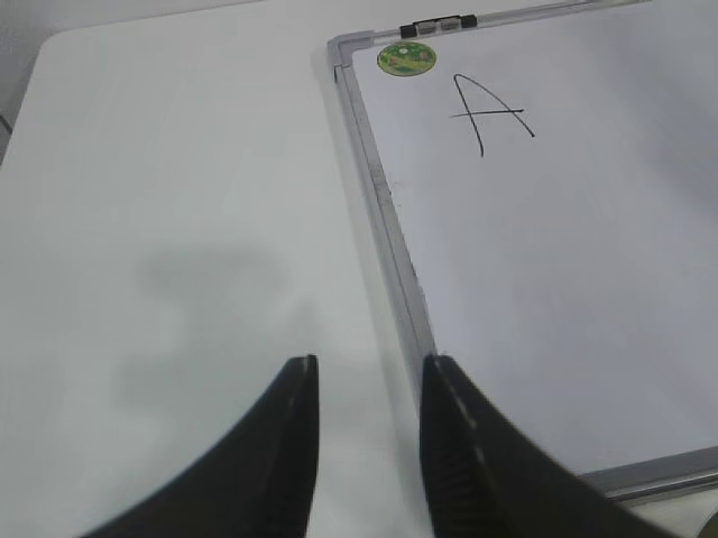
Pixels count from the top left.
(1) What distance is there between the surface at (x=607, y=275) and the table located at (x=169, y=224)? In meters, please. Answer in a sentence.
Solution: As the crow flies, the surface at (x=607, y=275) to the table located at (x=169, y=224) is 0.332 m.
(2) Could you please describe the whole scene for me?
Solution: A whiteboard with a grey frame lies on a pale, glossy tabletop. A letter A is drawn in dark ink near the top of the board, beside a green oval patch and a black and grey marker-like object on the frame. Two dark gripper fingers reach in from the bottom of the view.
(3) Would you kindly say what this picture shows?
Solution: It shows a robot gripper above a pale table with a grey-framed whiteboard that has a letter A written on it.
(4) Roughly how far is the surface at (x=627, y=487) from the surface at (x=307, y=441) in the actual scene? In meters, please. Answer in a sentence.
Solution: The straight-line distance between the surface at (x=627, y=487) and the surface at (x=307, y=441) is 0.277 m.
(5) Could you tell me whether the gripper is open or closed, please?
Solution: The gripper is open.
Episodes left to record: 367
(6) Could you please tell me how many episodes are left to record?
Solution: 367 episodes
